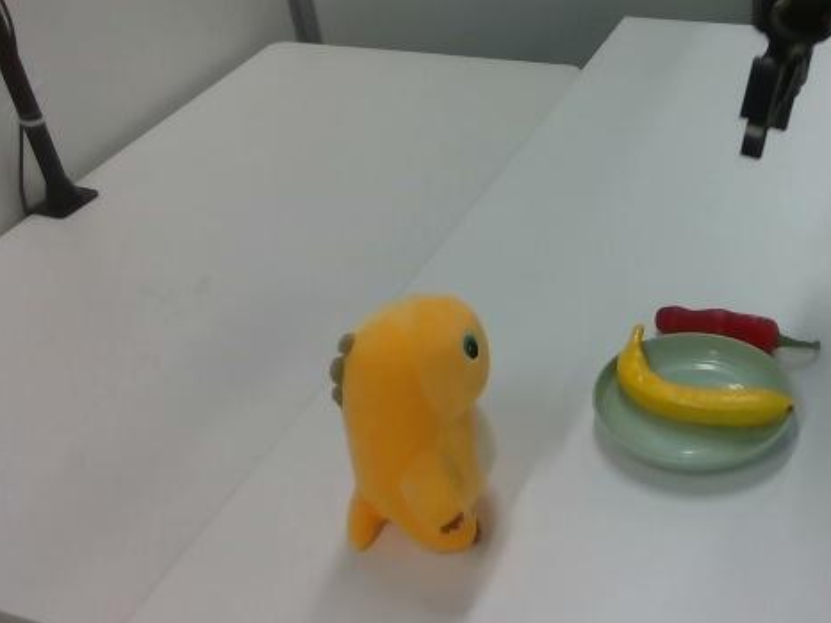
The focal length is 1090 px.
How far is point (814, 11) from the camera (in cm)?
100.3
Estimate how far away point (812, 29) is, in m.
1.013
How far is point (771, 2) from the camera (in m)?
1.014
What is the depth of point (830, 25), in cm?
102.6
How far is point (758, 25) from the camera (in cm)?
103.4
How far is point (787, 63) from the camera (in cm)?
103.1
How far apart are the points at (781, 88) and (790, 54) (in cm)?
3.6
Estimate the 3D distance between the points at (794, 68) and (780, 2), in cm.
6.8
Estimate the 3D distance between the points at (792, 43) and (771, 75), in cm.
4.1
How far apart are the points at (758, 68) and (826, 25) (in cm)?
7.8
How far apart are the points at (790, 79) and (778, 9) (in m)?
0.069
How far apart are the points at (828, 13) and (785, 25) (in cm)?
4.2
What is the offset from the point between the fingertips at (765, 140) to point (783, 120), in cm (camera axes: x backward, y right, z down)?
-2.8, 2.4, -2.5
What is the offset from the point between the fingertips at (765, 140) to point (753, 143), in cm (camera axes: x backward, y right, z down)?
5.4, -2.2, 1.2
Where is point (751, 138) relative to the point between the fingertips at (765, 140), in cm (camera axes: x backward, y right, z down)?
5.5, -2.4, 0.7
